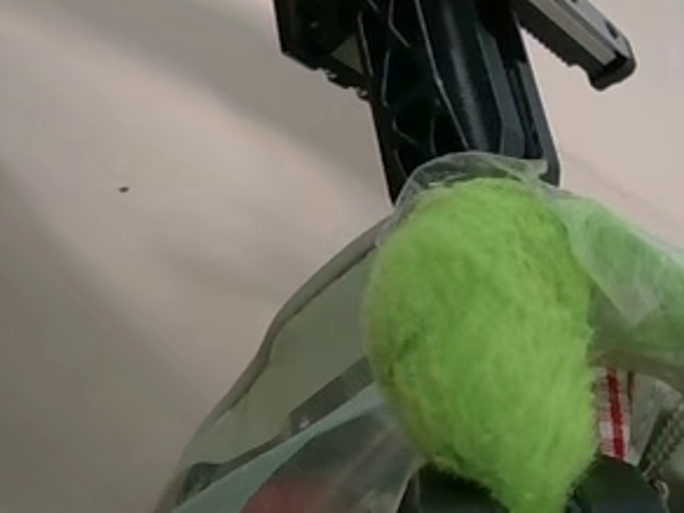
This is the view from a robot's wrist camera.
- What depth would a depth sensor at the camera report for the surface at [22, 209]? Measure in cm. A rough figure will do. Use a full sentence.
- In this image, the depth of the surface at [22, 209] is roughly 29 cm.
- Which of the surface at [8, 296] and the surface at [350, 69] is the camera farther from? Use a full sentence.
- In terms of distance to the camera, between the surface at [8, 296] and the surface at [350, 69] the larger belongs to the surface at [8, 296].
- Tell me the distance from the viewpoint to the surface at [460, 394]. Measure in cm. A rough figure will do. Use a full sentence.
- In camera coordinates, the surface at [460, 394] has a depth of 8 cm.
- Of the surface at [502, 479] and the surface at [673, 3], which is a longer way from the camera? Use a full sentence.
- Of the surface at [502, 479] and the surface at [673, 3], the one farther from the camera is the surface at [673, 3].
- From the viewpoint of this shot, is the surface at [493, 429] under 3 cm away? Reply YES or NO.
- NO
